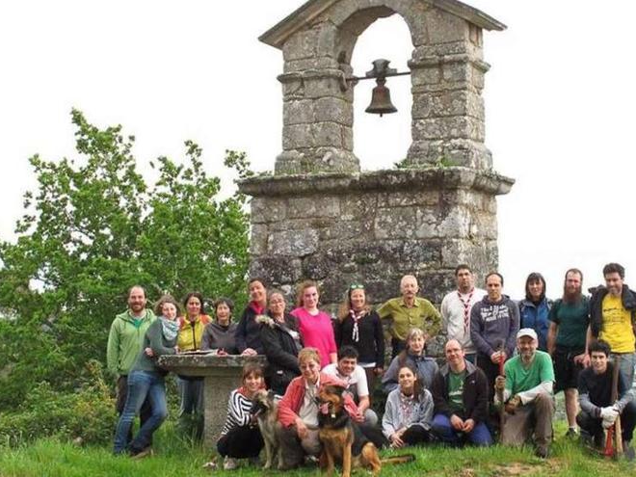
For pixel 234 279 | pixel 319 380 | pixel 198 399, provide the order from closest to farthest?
pixel 319 380
pixel 198 399
pixel 234 279

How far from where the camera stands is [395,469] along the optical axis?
28.6 ft

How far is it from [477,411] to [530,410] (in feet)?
1.46

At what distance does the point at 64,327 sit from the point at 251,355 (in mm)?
12148

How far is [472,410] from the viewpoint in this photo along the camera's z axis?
9576 millimetres

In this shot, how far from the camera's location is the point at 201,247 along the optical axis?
22336mm

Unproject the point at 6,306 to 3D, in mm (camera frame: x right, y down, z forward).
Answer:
(-6090, 1337, 22529)

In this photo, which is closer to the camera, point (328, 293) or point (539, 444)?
point (539, 444)

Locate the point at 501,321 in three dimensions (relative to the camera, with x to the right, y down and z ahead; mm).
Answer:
(1576, 711, 9804)

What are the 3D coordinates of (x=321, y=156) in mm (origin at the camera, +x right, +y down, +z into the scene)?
(34, -812, 11354)

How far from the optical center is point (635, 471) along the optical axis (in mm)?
8932

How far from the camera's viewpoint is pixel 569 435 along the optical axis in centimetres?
988

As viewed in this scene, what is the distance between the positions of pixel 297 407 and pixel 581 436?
2.46 m

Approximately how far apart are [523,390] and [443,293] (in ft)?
4.67

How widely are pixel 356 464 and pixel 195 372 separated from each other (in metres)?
1.82

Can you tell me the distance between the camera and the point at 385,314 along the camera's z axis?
10333 millimetres

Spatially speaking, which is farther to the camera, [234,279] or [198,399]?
[234,279]

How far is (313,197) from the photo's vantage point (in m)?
11.2

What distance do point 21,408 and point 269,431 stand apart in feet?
37.6

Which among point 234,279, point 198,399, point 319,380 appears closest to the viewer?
point 319,380

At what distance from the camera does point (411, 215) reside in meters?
10.8

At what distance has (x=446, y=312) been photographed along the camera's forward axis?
10056 millimetres

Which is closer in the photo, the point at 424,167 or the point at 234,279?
the point at 424,167
